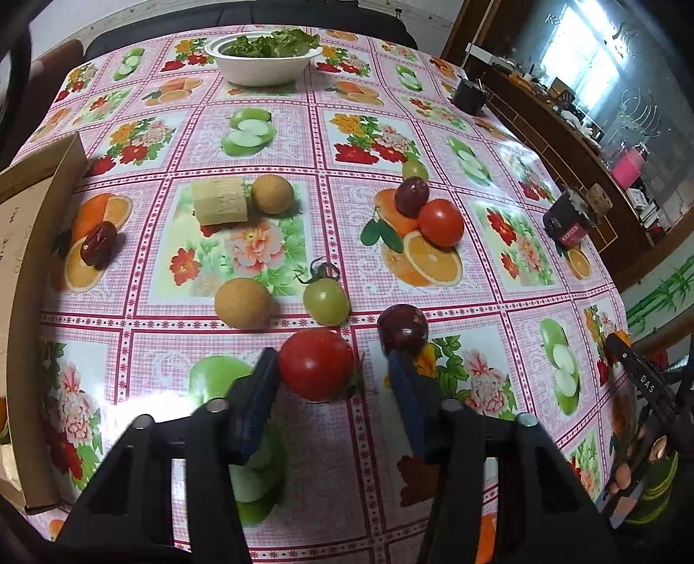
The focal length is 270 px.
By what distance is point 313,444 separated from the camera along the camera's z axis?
10.9 centimetres

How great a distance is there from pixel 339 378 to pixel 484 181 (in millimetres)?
270

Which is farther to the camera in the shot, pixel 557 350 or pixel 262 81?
pixel 262 81

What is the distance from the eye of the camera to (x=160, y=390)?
10.5cm

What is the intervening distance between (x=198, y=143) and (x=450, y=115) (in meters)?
0.354

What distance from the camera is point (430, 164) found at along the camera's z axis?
240 mm

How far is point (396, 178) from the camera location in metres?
0.212

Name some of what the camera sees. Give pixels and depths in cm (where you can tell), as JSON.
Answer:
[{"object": "table", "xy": [434, 486]}, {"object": "dried date", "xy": [99, 248]}, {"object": "dark red plum", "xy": [402, 331], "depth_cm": 12.3}, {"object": "green tomato", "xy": [326, 300], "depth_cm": 12.8}, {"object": "red tomato", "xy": [317, 363], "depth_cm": 10.3}, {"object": "tan round fruit", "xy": [243, 303], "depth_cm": 11.7}]

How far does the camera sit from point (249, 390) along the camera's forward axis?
0.083 m

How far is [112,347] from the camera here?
106 millimetres

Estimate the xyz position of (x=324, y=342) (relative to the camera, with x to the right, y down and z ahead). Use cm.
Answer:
(-0.4, 2.4, 10.9)

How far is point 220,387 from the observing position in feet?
0.373

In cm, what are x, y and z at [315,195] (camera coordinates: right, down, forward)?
(-1.3, -6.4, 18.4)

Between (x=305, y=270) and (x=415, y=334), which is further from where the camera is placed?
(x=305, y=270)

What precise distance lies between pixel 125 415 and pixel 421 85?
22.50 inches

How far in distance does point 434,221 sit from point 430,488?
16.2 cm

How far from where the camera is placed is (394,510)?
95 mm

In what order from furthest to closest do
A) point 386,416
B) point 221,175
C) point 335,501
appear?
1. point 221,175
2. point 386,416
3. point 335,501
